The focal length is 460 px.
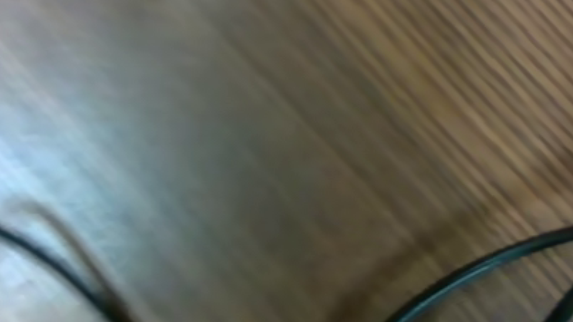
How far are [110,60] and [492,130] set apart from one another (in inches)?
3.99

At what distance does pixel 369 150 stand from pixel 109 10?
80mm

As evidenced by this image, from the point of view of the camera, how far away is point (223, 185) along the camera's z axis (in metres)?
0.12

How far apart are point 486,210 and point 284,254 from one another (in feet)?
0.17

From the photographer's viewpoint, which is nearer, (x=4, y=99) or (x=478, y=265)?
(x=478, y=265)

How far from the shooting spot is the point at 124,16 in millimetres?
129

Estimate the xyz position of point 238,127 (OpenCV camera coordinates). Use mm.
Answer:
(-12, -9, 122)

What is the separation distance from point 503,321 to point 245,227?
0.07 m

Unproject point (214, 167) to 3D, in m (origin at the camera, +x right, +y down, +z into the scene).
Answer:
(-0.019, 0.002, 0.123)

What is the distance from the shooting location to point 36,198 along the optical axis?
0.431ft

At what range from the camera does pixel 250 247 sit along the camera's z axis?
121 mm

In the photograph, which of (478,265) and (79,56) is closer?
(478,265)

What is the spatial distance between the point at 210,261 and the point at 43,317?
5.2 centimetres

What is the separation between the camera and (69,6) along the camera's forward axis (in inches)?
5.19

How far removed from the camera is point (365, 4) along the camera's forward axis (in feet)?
0.39

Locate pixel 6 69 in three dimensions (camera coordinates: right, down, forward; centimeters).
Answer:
(-7.8, -2.5, 13.4)

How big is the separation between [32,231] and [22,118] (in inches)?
1.25

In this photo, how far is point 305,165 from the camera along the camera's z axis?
11.9 cm

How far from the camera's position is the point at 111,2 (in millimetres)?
130

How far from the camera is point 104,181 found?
0.13 m
